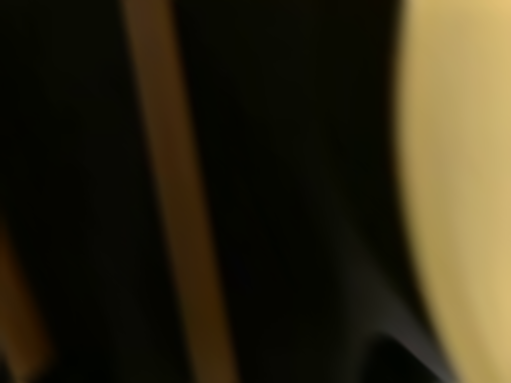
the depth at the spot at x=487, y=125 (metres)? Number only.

0.100

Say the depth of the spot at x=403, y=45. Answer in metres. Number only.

0.101

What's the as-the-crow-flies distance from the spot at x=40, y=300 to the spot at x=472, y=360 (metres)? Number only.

0.077

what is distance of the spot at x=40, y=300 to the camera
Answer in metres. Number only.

0.106

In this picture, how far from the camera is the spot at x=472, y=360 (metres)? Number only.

0.104

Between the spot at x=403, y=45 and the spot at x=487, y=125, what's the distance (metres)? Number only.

0.019

